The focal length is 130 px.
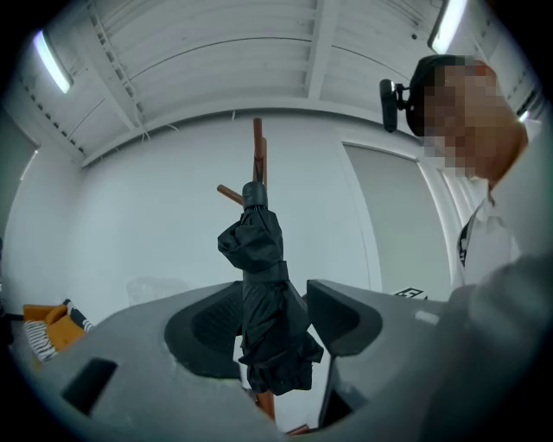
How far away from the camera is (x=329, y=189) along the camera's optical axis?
0.839 m

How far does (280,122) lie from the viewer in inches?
42.94

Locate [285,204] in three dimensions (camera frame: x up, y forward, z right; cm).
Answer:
(9.1, 78.4, 5.2)

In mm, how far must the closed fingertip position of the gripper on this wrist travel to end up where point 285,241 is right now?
600

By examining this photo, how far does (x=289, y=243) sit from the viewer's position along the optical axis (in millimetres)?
703

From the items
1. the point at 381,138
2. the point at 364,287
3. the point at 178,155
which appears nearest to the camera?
the point at 364,287

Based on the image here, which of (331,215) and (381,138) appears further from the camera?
(381,138)

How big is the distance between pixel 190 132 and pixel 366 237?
5.820 ft

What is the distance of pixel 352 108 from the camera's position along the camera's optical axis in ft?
3.222

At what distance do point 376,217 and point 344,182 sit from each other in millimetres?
413

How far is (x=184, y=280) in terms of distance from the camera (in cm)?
59.3

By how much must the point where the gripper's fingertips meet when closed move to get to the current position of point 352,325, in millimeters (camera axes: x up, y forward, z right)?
(-1, -60, 30)

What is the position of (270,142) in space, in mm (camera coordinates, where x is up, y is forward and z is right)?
(623, 975, -50)

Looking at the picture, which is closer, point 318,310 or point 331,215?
point 318,310

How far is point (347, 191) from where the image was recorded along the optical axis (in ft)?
2.770

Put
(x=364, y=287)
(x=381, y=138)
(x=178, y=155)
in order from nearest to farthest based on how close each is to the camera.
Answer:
(x=364, y=287) → (x=178, y=155) → (x=381, y=138)

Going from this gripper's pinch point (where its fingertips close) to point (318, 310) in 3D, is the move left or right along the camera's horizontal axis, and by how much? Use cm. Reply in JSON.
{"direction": "right", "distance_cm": 2.1}

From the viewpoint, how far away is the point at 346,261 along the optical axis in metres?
0.679

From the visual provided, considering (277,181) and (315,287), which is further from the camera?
(277,181)

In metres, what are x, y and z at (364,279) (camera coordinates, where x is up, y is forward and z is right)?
(-0.355, 0.645, 0.512)

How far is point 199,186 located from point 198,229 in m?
0.316

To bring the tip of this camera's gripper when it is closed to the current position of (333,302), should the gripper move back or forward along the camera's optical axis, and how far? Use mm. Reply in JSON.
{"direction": "back", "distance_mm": 46}

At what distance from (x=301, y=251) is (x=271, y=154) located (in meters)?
0.731

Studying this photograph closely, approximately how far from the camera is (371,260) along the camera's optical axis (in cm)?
68.5

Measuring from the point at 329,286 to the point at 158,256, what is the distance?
972 mm

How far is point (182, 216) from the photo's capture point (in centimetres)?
73.1

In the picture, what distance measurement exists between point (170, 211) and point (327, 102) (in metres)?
1.618
